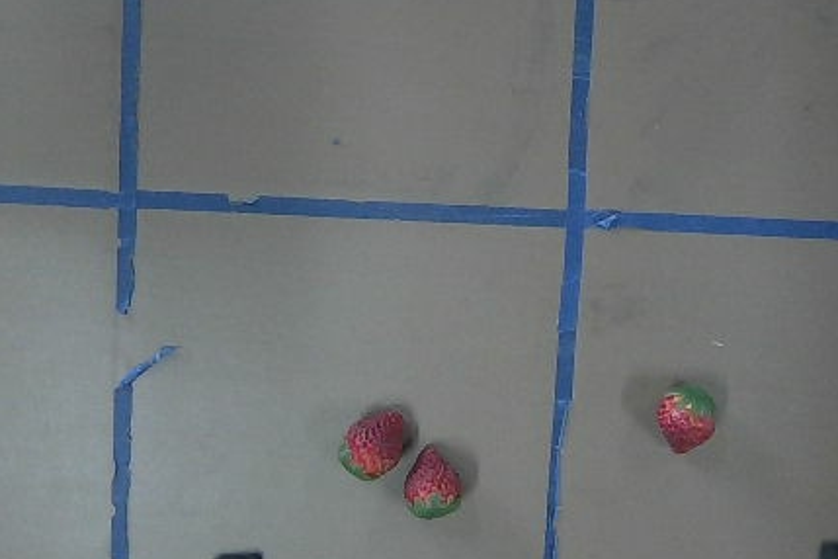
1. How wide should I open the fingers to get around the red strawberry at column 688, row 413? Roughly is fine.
Approx. 3 cm
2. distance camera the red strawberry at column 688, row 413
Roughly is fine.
Approx. 48 cm
